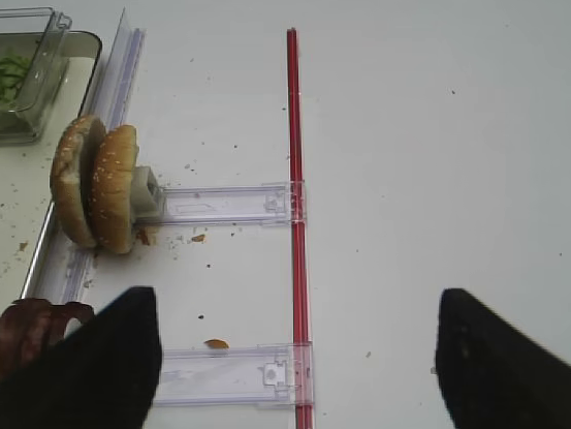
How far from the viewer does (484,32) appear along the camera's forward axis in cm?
52.9

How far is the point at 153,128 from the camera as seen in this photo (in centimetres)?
46.2

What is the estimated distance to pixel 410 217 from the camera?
0.402m

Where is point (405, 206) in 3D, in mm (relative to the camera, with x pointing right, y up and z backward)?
(97, 7, -408)

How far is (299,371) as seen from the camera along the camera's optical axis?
0.337 metres

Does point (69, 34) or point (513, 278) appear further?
point (69, 34)

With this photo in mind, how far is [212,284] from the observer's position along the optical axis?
1.228 feet

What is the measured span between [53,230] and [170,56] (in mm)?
220

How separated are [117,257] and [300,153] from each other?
0.173m

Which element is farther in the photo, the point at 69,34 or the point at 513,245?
the point at 69,34

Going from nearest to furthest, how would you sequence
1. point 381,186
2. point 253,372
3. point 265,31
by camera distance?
point 253,372 → point 381,186 → point 265,31

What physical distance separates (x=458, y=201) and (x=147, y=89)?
0.309m

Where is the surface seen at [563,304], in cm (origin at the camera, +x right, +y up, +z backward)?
(19.6, -6.3, -35.8)

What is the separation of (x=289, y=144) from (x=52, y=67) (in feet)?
0.789

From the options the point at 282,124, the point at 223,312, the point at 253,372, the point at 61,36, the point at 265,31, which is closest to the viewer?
the point at 253,372

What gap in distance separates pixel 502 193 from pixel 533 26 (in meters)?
0.239

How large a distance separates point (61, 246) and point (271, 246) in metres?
0.160

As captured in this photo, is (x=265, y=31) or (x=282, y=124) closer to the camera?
(x=282, y=124)

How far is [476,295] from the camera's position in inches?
14.31

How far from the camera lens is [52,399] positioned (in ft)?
0.248

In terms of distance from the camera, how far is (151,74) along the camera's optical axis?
502 millimetres

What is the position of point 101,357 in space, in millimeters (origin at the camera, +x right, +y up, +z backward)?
(-32, -25, -91)

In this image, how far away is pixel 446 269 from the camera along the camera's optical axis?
0.375 m
